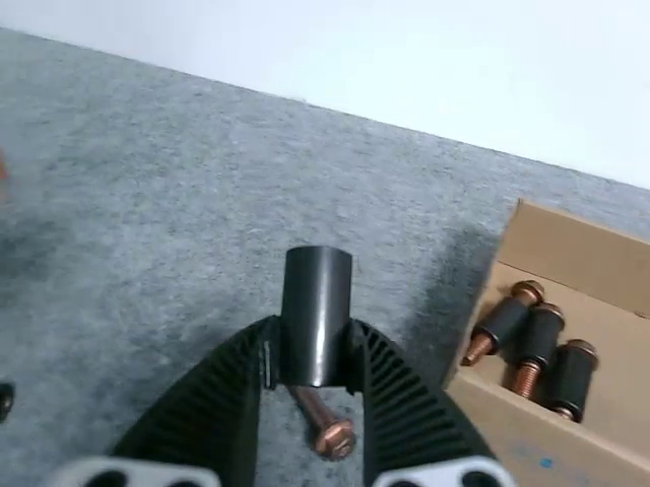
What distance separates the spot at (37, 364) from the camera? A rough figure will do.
Its depth is about 22 cm.

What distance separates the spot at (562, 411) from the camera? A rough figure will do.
Its depth is about 22 cm.

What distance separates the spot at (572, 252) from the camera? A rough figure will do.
Its depth is about 28 cm.

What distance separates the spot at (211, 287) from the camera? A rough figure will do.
Its depth is about 27 cm.

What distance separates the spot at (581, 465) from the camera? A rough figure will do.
Its depth is about 17 cm.

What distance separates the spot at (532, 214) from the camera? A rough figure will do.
Its depth is about 28 cm.

